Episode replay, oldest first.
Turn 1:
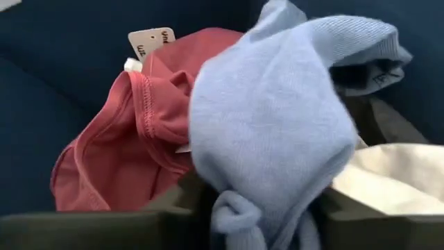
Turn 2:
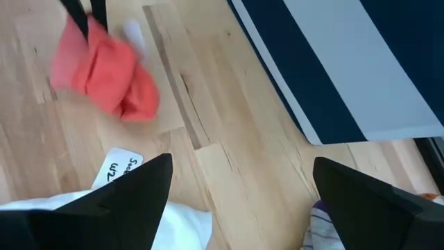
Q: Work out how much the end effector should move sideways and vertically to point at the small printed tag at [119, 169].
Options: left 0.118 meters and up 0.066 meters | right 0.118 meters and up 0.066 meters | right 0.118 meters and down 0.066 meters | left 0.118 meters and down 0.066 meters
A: left 0.118 meters and down 0.066 meters
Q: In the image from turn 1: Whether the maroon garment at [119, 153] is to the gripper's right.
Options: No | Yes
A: No
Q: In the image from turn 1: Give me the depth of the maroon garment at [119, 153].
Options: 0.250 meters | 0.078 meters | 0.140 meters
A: 0.140 meters
